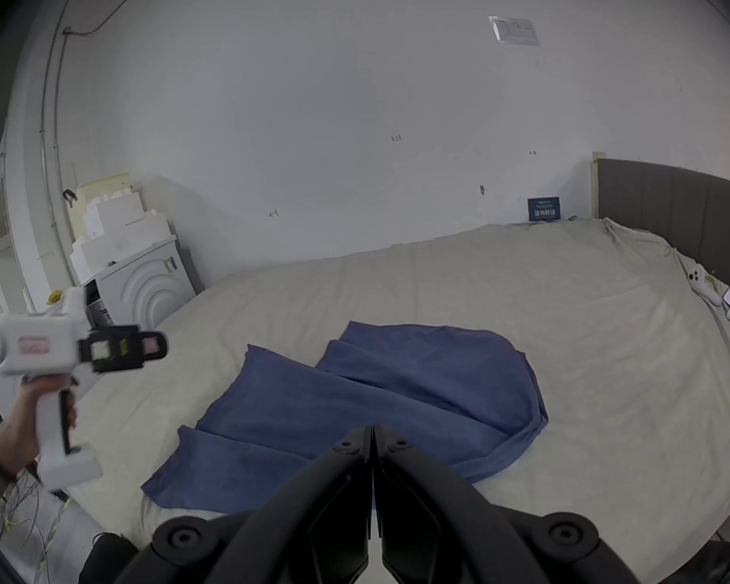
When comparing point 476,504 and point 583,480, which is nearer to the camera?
point 476,504

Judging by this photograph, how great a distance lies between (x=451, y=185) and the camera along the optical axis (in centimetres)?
109.2

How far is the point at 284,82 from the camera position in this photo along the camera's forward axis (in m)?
0.967

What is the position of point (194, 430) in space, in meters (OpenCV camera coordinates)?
(-0.303, 0.236, 0.365)

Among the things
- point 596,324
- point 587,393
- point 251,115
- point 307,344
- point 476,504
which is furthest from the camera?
point 251,115

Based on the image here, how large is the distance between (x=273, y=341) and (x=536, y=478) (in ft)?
1.889

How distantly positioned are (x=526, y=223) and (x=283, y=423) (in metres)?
1.174

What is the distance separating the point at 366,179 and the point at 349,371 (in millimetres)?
940

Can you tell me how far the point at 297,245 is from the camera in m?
1.301

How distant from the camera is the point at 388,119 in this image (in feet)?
3.308

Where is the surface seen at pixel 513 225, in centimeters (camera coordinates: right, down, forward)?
(63.8, -29.9, 102.6)

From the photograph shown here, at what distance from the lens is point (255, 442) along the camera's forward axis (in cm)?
33.1

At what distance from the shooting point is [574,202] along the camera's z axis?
1010 mm

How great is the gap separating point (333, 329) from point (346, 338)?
6.8cm

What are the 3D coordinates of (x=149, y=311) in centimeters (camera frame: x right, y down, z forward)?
(-103.0, 7.3, 101.4)

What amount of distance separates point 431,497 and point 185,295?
1582 millimetres

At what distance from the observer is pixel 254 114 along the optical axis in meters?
1.044

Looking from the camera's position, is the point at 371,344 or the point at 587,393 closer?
the point at 587,393

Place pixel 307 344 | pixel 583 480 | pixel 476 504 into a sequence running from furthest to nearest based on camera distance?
pixel 307 344 > pixel 583 480 > pixel 476 504

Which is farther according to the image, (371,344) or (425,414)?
(371,344)

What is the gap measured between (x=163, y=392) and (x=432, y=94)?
1.400 meters

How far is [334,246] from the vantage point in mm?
1279

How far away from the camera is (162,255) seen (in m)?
1.147
